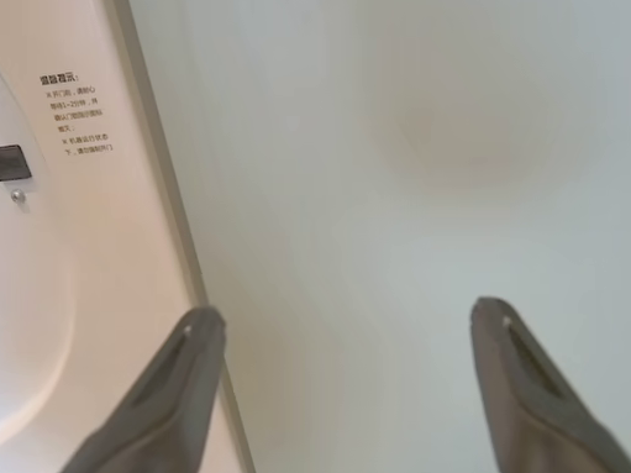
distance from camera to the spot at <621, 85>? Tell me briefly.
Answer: It's about 315 millimeters away.
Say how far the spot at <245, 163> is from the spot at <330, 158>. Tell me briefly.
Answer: Best guess: 50 millimeters.
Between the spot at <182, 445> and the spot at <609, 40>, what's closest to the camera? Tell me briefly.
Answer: the spot at <182, 445>
